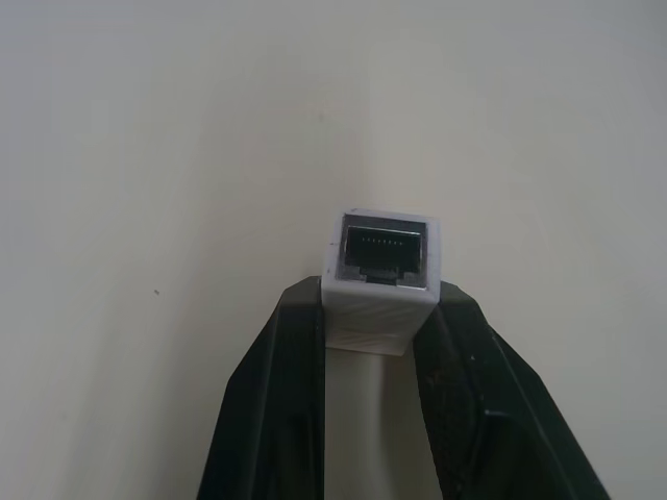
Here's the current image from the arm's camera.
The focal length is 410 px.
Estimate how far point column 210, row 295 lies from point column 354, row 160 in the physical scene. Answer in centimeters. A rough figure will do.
Approximately 5 centimeters.
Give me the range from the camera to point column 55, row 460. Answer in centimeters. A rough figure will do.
Roughly 8 centimeters.
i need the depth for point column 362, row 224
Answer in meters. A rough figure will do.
It's about 0.08 meters away.
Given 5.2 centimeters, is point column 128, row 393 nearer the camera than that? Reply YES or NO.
NO
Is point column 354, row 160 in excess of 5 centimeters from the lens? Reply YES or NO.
YES
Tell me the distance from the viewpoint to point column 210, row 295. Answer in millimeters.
Looks like 101 millimeters.
